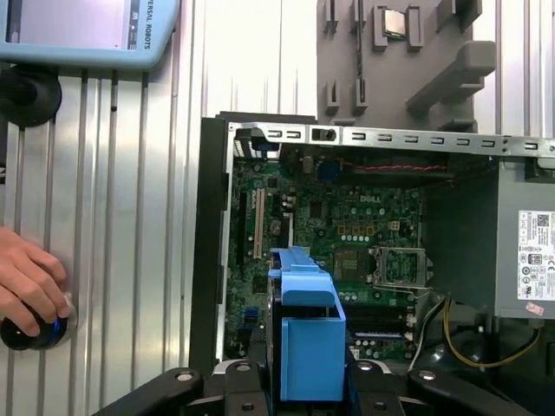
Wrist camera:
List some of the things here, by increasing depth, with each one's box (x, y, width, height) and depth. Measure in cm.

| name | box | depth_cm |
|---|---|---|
| black round knob | [0, 307, 76, 44] | 41.2 |
| green motherboard | [225, 161, 196, 199] | 42.7 |
| light blue teach pendant | [0, 0, 180, 70] | 43.1 |
| black round knob | [0, 65, 62, 62] | 43.5 |

